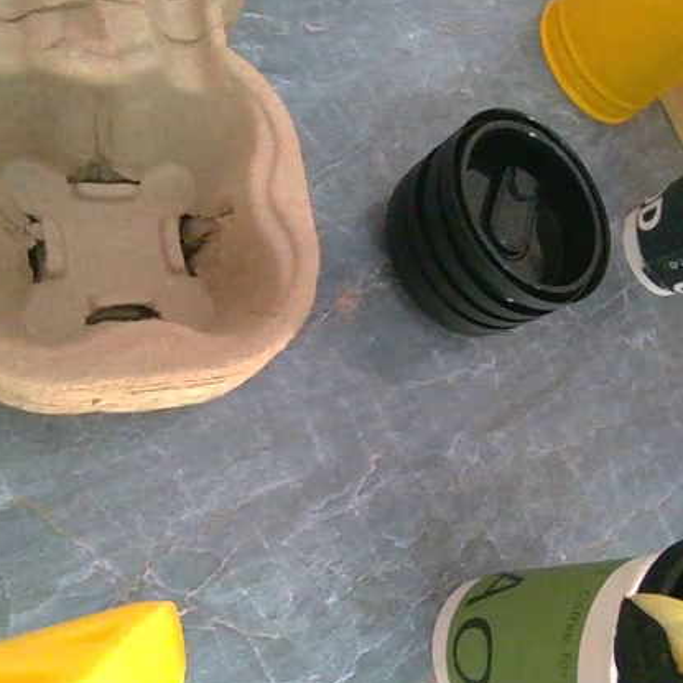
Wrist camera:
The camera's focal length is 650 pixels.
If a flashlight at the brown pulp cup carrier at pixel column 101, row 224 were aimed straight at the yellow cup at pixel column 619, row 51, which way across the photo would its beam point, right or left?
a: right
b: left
a
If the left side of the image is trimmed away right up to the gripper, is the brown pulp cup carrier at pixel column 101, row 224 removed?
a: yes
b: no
a
